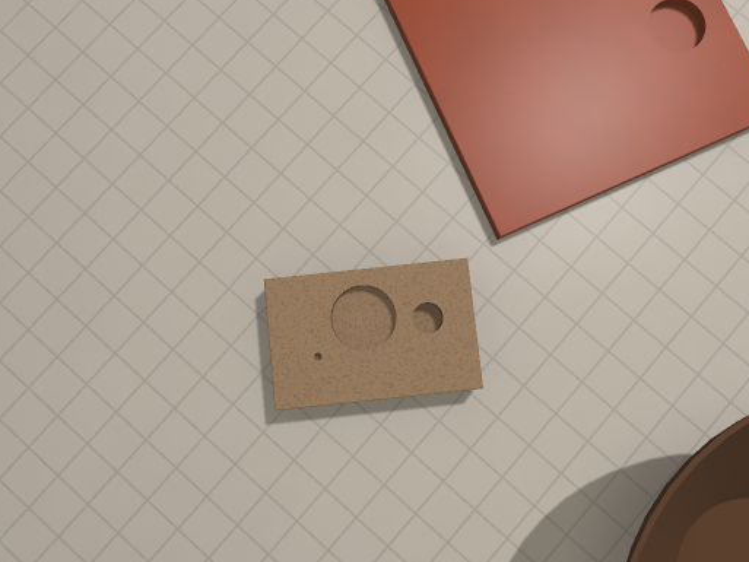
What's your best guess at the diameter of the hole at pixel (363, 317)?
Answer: 3.4 cm
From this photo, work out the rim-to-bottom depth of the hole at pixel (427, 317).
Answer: 0.9 cm
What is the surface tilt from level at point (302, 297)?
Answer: 0 deg
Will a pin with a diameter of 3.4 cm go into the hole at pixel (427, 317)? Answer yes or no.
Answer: no
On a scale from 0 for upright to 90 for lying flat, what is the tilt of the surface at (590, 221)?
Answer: 90 deg
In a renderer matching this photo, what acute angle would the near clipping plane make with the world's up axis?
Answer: 83 deg
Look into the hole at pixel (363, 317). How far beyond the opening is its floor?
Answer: 0.6 cm
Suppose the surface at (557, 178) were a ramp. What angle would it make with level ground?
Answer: 0 deg
